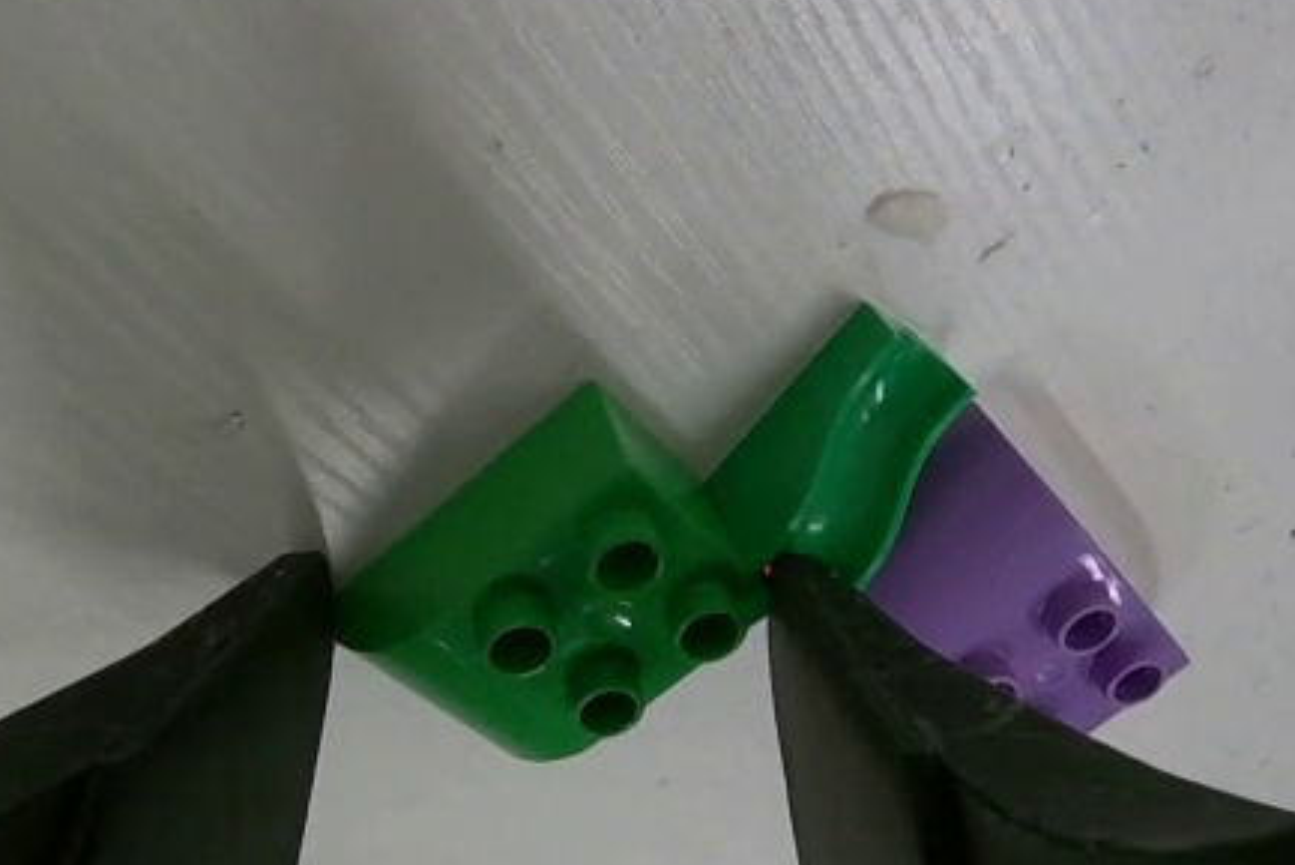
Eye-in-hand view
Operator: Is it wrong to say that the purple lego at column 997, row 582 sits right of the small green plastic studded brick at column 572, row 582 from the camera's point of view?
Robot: no
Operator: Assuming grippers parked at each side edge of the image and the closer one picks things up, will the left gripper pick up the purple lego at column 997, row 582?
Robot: no
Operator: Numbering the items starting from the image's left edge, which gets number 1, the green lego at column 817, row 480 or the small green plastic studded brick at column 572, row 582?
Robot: the small green plastic studded brick
